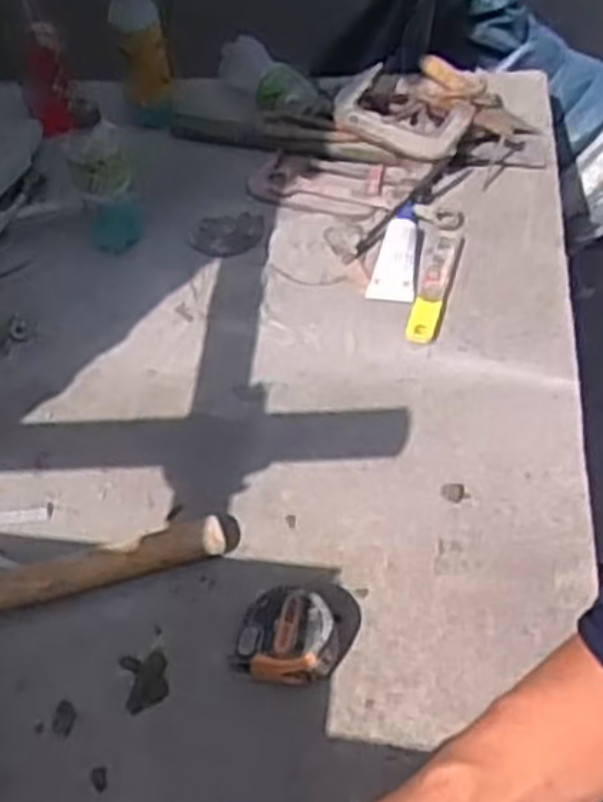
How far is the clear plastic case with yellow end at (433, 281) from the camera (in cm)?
95.3
